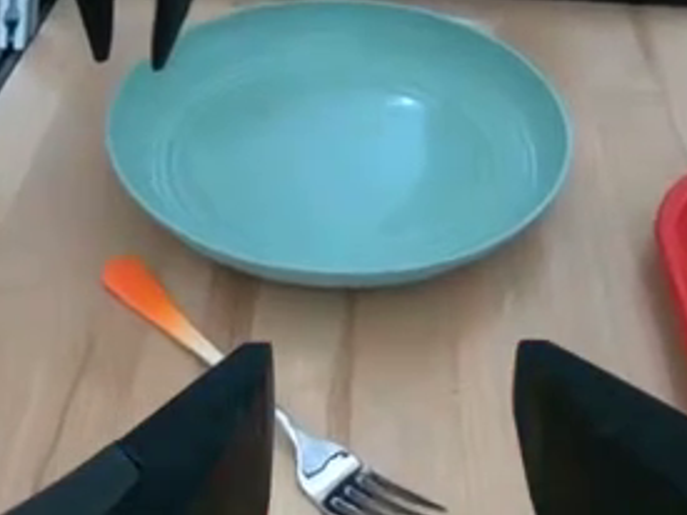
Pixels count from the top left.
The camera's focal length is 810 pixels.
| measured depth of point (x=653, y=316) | 14.8 inches |
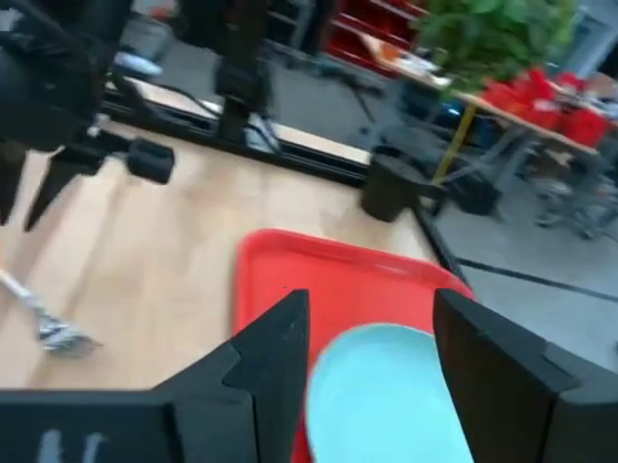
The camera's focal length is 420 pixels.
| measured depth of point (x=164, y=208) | 20.8 inches |
